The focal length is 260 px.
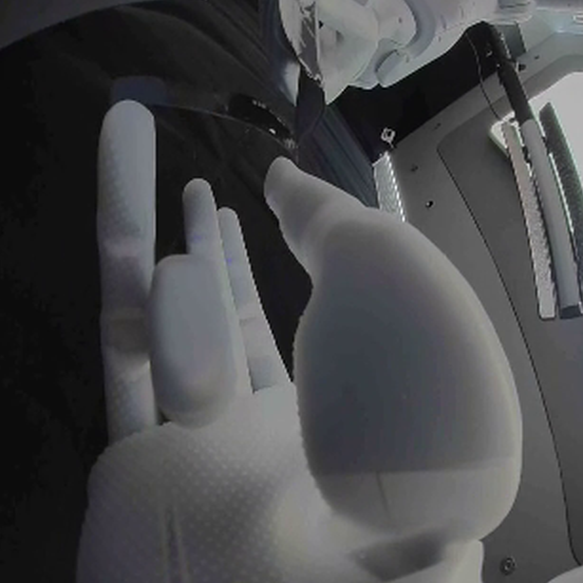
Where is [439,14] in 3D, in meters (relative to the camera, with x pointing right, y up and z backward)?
(0.177, 0.264, -0.200)

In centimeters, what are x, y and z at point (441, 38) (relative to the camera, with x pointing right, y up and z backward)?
(18.5, 24.9, -21.9)

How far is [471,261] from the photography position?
4.643 feet

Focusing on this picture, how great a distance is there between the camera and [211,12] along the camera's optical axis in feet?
3.98

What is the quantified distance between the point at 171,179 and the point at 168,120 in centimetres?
19.2

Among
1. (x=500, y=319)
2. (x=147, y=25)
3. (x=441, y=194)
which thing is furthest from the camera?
(x=441, y=194)

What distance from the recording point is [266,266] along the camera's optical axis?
86.0 cm

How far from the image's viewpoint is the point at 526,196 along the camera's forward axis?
36.9 cm

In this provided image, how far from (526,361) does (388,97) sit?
2.50 metres

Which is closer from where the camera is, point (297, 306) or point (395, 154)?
point (297, 306)

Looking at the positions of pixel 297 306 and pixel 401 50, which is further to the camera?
pixel 297 306

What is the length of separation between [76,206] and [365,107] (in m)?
2.86

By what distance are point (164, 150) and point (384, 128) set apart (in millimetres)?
2666

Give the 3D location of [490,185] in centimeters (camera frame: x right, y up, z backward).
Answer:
(151.8, 62.6, -150.7)

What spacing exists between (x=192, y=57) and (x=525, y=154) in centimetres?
127.6

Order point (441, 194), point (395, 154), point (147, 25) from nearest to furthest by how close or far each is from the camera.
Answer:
1. point (147, 25)
2. point (441, 194)
3. point (395, 154)

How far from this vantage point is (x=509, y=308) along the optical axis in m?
1.11

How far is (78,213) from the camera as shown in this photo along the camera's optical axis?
43.2 cm

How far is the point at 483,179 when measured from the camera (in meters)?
1.58

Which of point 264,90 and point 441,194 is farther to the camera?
point 441,194

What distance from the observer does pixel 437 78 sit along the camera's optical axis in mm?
2127

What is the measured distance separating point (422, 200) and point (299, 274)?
1.60 metres

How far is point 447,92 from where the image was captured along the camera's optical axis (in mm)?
2173
